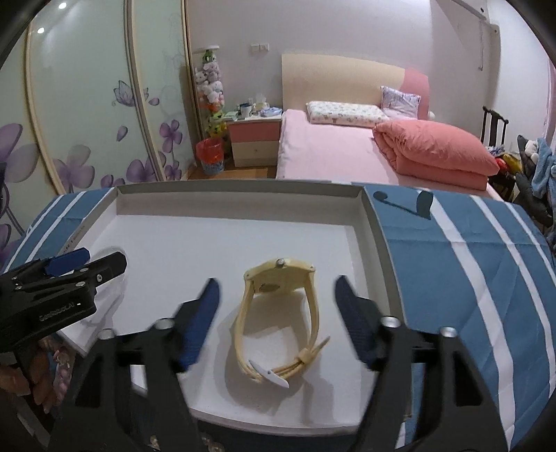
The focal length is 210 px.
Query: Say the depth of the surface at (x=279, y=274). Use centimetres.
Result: That's 13.5 centimetres.
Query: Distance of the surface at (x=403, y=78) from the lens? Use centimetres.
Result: Estimated at 141.9 centimetres.
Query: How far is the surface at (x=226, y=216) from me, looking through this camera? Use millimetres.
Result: About 231 millimetres from the camera.
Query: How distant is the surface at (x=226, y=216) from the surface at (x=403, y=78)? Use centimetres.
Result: Around 220.6 centimetres.
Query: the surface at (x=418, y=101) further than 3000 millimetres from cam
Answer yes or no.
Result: no
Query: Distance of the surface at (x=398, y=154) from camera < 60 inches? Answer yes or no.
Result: yes
